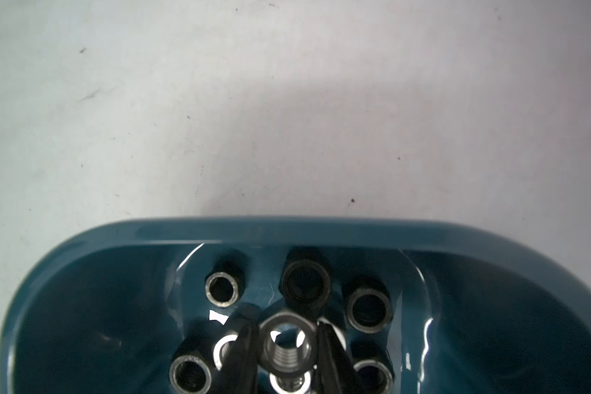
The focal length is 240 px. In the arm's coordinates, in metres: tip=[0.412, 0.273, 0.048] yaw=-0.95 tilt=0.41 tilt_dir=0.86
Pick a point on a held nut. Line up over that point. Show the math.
Held nut: pixel (287, 344)
Where the gripper would land: (292, 337)
Error right in the picture ~ -0.002 m
Error up in the picture ~ -0.005 m
Picture right, in the arm's axes = (cos(yaw), sin(yaw)) = (cos(-0.95), sin(-0.95)) = (0.582, -0.813)
Picture up, in the arm's axes = (-sin(yaw), cos(yaw)) = (0.813, 0.582)
Move = error right * picture right + error up * picture up = -0.002 * (0.582, -0.813) + (-0.005) * (0.813, 0.582) = (-0.005, -0.001) m
Goal = tip + move = (0.412, 0.273) + (-0.005, -0.001) = (0.407, 0.272) m
Length of the move = sqrt((-0.005)**2 + (-0.001)**2) = 0.005 m
Lined up to begin with (within 0.02 m)? 0.005 < 0.02, so yes
